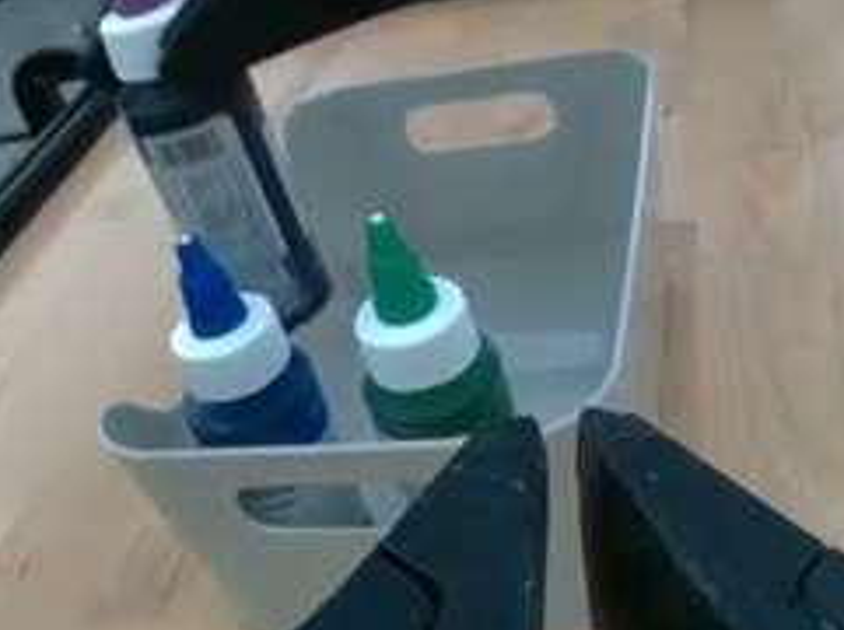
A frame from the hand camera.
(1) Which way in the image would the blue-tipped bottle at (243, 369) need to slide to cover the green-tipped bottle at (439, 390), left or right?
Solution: right
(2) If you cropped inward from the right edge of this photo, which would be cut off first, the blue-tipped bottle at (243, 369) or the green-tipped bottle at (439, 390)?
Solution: the green-tipped bottle
